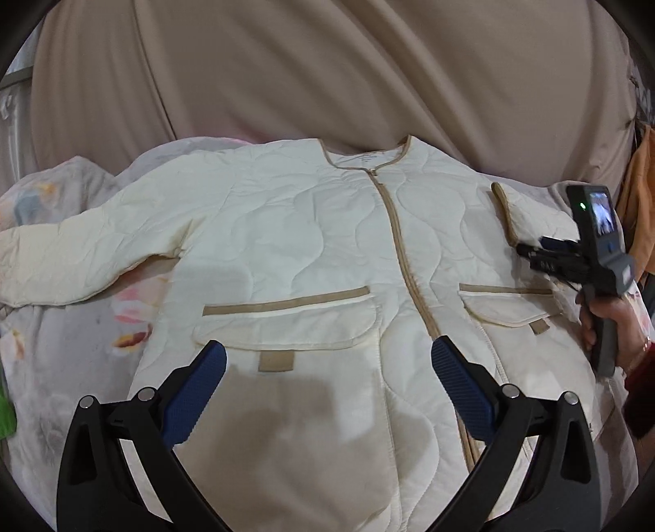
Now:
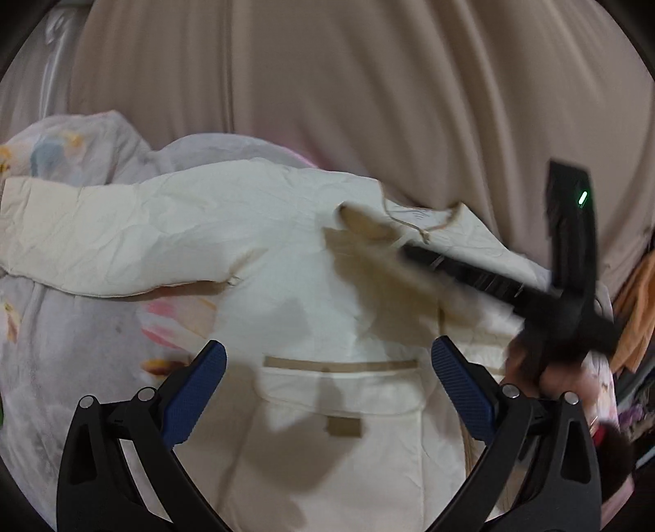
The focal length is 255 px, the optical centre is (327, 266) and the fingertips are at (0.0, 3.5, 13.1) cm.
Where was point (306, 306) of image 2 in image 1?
[245, 256]
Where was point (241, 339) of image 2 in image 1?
[184, 297]
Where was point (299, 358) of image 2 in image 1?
[235, 303]
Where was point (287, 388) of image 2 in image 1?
[222, 331]
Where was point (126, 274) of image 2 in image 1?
[99, 273]
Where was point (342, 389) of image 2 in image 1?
[280, 325]
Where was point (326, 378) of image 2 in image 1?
[262, 318]
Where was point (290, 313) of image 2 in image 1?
[230, 265]
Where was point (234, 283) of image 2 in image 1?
[182, 256]
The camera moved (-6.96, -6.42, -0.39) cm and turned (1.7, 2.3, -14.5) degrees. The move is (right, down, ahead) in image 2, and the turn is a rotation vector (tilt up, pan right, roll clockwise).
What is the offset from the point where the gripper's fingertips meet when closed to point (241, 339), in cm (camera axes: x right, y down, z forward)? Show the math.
Match in image 1: (184, 297)
Lens distortion: too large to triangulate
Depth by eye ≈ 21.0 cm
Right of the camera ≈ -7.6 cm
Down from the camera ≈ 6.5 cm
From the fingertips = (right, down, depth) − fingertips = (-7.6, 6.5, 21.0) − (0.0, 3.5, 13.1) = (-7.6, 3.0, 7.9) cm
Between the fingers? no
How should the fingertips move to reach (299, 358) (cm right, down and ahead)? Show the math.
Match in image 1: (235, 303)
Lens distortion: small
Without the rotation = (235, 303) rotated by (-1.7, -2.3, 14.5) degrees = (216, 285)
Parallax in x = 216 − 299 = -83 px
Pixels from centre = 216 − 327 = -111 px
Depth = (focal length × move right − pixels from centre × move ahead) / parallax = (255 × (-6.96) − (-111) × (-0.39)) / (-83) = (-1774.8 − 43.29) / (-83) = -1818.09 / (-83) = 21.9 cm
Right of the camera ≈ -2.6 cm
Down from the camera ≈ 8.3 cm
From the fingertips = (right, down, depth) − fingertips = (-2.6, 8.3, 21.9) − (0.0, 3.5, 13.1) = (-2.6, 4.8, 8.8) cm
Between the fingers? no
